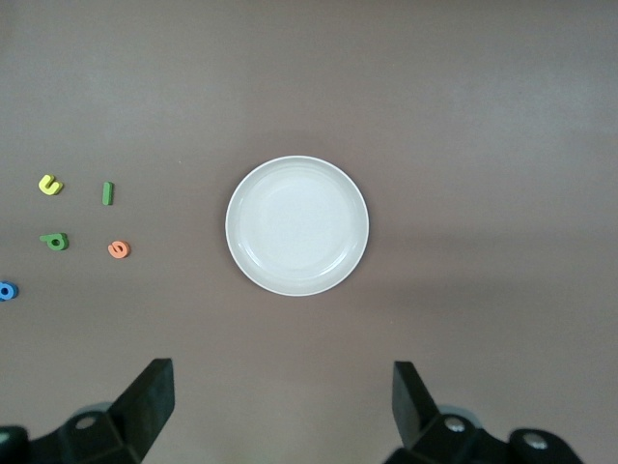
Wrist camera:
What distance separates the spot at (328,144) from the camera?
51.9 centimetres.
I want to know how far the spot at (328,144) is from the spot at (450,45).
20.7 centimetres.
Tell me the distance from the viewpoint to the spot at (450,45).
49.5 centimetres.
How far away does the spot at (204,189) sit from the point where this was shot?
52.8 centimetres.
please estimate depth for the spot at (592,216)
54.9 centimetres.
Depth to the spot at (113,310), please.
56.3 centimetres.
How far into the scene is the spot at (390,182), counting from the camera?
53.2 centimetres.
